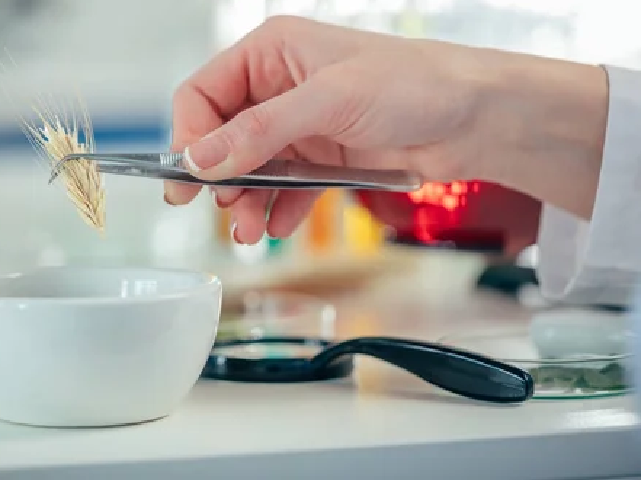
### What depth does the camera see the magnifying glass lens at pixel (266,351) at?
Roughly 71.9 cm

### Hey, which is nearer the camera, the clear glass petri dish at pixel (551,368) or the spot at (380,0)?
The clear glass petri dish at pixel (551,368)

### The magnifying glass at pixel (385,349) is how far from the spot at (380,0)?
Roughly 38.6 cm

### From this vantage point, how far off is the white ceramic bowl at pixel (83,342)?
Roughly 59.5 cm

